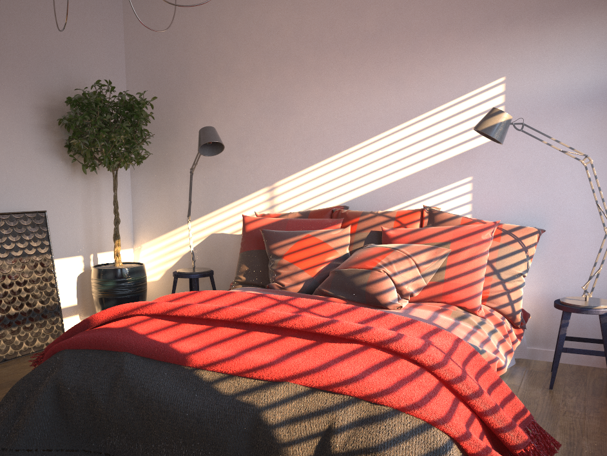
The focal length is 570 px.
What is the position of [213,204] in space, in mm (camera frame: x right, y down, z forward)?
(-770, -203, 4901)

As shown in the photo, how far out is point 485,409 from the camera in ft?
6.49

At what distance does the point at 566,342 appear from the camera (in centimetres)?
371

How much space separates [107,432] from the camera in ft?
7.79

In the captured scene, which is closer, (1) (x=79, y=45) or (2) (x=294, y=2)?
(2) (x=294, y=2)

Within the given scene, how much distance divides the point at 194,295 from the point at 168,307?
41 centimetres

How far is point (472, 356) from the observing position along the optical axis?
7.67 ft

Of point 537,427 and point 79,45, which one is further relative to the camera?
point 79,45

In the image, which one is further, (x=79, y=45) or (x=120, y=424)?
(x=79, y=45)

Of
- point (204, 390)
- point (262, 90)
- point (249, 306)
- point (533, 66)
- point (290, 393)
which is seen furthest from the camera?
point (262, 90)

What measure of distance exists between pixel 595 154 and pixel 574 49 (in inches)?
25.9

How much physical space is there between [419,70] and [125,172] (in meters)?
2.79

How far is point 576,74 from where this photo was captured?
359 centimetres

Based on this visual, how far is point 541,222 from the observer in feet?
12.2

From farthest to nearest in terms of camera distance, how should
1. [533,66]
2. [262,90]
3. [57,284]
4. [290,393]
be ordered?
[262,90]
[57,284]
[533,66]
[290,393]

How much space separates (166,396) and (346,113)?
271 centimetres

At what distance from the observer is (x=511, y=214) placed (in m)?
3.81

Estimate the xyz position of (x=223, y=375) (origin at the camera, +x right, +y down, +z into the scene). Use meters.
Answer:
(-0.31, 0.58, 2.23)

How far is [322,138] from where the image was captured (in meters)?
4.39

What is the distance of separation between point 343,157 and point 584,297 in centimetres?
193

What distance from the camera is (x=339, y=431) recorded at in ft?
6.26

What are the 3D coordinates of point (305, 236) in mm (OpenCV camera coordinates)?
(15, 56, 3764)

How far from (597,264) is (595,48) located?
133cm
